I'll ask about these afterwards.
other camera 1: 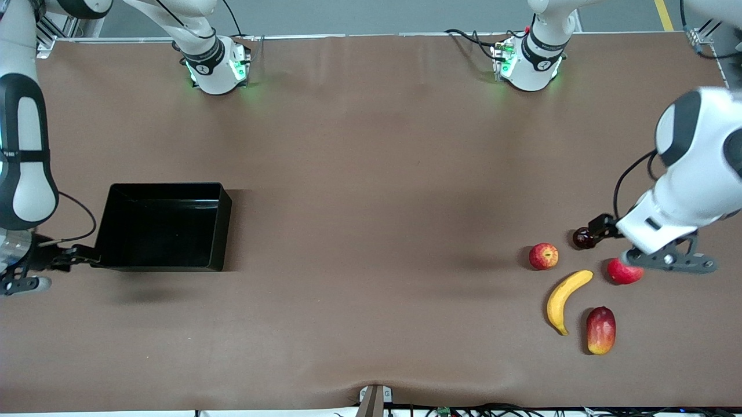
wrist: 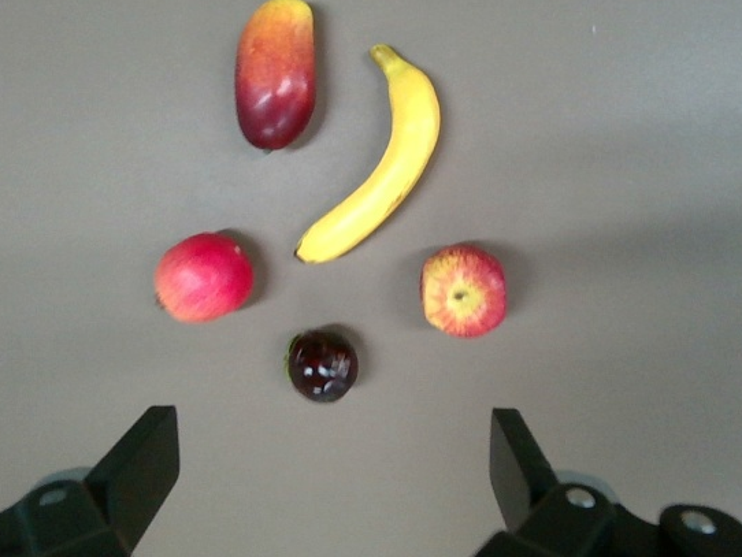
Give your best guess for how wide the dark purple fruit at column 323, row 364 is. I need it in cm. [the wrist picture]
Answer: 5.8
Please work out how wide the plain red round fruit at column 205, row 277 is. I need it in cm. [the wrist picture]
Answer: 8.1
